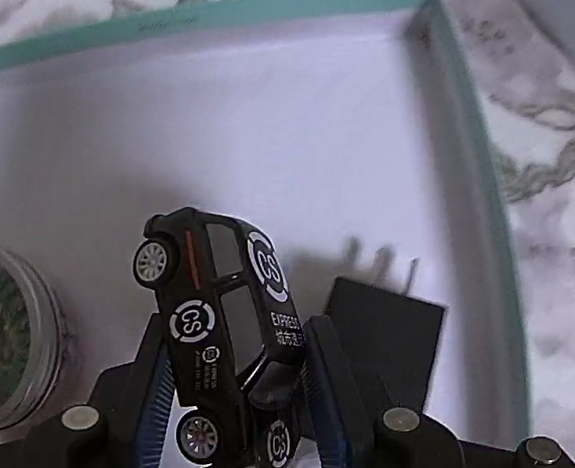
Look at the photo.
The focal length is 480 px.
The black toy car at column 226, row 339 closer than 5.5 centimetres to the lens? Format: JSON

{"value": false}

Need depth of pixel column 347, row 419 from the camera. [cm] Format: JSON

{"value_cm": 8.5}

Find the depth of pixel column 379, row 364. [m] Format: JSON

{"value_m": 0.139}

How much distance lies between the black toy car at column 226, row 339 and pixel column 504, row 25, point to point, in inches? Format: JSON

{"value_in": 7.9}

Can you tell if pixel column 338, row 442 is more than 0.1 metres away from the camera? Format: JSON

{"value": false}

